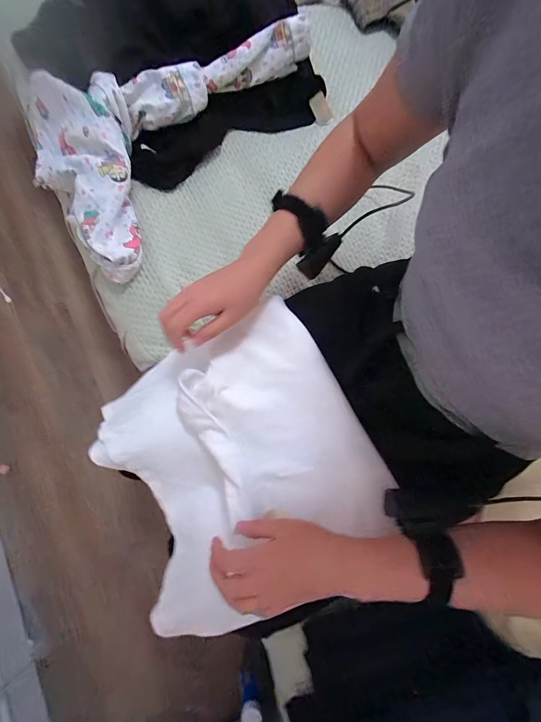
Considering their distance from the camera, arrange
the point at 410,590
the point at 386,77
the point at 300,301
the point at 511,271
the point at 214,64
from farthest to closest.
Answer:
the point at 214,64
the point at 300,301
the point at 386,77
the point at 410,590
the point at 511,271

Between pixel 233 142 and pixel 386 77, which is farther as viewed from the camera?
pixel 233 142

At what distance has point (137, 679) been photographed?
0.874 metres

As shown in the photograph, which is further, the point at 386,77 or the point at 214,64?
the point at 214,64

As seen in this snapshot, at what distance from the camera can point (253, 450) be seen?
0.412m

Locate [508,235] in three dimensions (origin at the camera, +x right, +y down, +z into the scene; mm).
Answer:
(146, -77, 192)

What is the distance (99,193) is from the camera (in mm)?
516

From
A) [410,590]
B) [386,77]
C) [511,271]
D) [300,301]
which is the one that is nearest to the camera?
[511,271]

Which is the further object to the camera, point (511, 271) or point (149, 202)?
point (149, 202)

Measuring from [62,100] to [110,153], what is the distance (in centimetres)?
11.0

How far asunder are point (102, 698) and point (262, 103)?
1.490m

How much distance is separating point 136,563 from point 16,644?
33.1 centimetres

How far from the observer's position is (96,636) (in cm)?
91.9

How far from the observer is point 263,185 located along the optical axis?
0.620 metres

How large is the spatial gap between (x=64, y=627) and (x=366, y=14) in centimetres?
172.8

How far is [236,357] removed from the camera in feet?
1.431

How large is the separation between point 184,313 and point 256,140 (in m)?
0.485

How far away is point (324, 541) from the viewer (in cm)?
32.2

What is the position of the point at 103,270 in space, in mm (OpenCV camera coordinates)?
(-283, -153, 533)

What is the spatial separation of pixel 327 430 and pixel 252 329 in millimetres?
173

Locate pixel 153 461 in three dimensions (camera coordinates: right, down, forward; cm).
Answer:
(-17.2, 14.7, 46.0)

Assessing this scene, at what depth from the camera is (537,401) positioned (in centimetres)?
21.3

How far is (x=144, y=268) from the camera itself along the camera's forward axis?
1.821 feet
